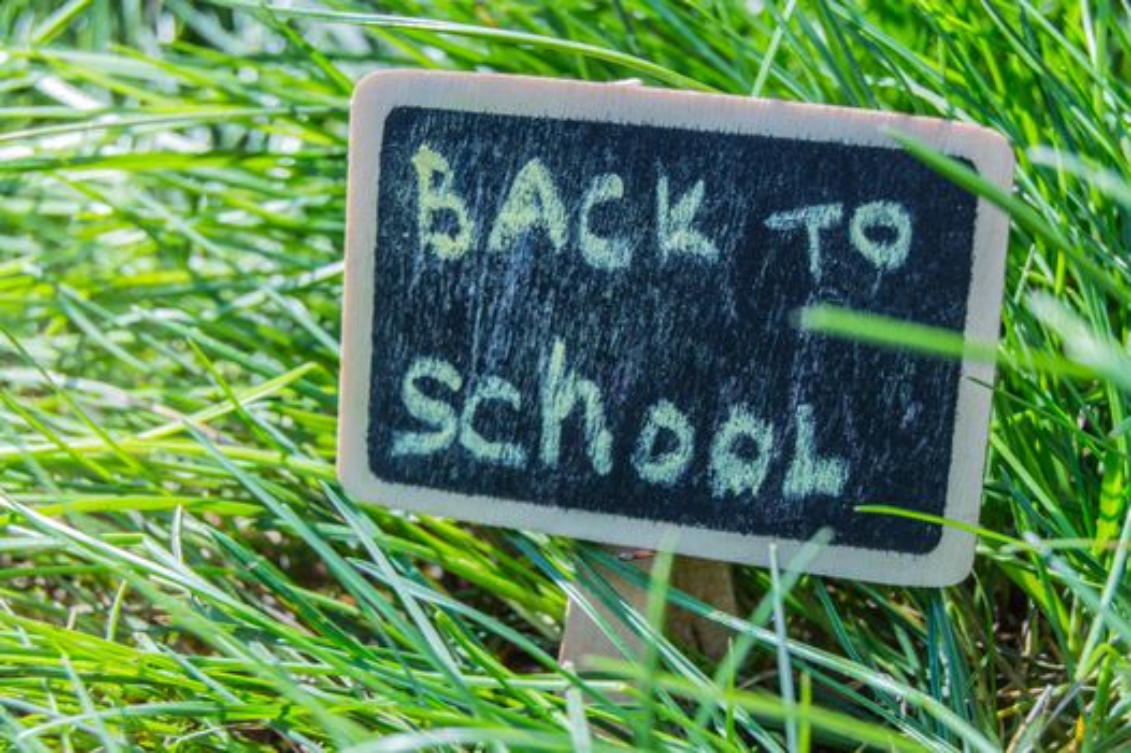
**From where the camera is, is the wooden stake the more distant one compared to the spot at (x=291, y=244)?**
no

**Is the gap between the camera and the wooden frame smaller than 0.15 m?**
no

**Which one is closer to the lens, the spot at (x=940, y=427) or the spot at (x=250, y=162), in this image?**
spot at (x=940, y=427)

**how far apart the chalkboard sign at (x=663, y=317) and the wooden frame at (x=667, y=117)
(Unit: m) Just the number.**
0.03

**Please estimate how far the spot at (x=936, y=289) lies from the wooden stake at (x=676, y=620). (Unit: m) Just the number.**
0.07

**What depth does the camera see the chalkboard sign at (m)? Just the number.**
0.27

